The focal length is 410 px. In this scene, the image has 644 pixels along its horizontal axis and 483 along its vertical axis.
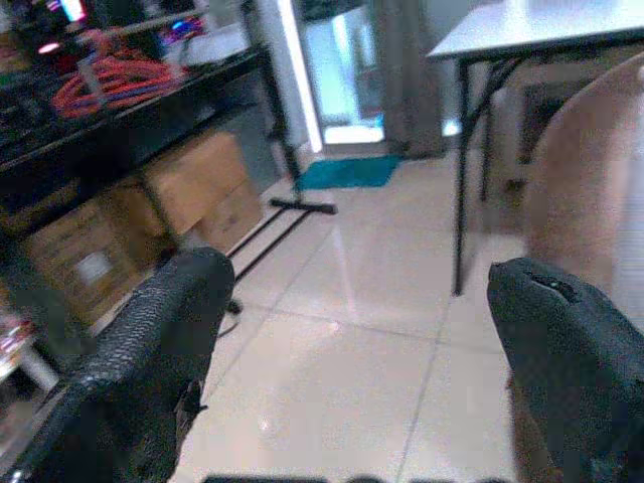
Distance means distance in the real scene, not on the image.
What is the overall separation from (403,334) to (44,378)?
1007 millimetres

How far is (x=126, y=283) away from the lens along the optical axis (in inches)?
61.83

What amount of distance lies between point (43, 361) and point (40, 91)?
0.786m

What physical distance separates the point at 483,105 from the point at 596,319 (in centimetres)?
109.9

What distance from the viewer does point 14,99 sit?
1213 millimetres

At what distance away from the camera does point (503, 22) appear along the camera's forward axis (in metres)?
1.016

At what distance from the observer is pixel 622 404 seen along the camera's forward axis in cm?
6.2

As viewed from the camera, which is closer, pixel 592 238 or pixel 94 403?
pixel 94 403

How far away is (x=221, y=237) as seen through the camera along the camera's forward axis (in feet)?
5.363

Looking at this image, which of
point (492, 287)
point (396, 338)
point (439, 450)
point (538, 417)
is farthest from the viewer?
point (396, 338)

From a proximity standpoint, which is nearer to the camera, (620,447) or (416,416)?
(620,447)

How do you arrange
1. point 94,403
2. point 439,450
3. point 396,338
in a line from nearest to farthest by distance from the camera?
point 94,403
point 439,450
point 396,338

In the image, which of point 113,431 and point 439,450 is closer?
point 113,431

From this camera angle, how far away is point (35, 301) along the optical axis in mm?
1055

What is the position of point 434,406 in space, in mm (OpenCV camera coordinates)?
(246, 389, 964)

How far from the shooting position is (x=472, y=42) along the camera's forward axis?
904 millimetres

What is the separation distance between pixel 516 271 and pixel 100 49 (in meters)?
1.258

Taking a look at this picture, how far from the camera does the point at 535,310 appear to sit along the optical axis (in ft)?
0.270

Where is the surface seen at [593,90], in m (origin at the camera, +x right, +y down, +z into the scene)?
(0.388, -0.220, 0.607)

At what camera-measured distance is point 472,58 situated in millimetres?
871

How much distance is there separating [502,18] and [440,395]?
37.68 inches

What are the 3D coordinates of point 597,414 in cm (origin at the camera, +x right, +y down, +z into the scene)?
(4.2, 2.8, 6.5)

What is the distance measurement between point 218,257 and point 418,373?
102.8 centimetres
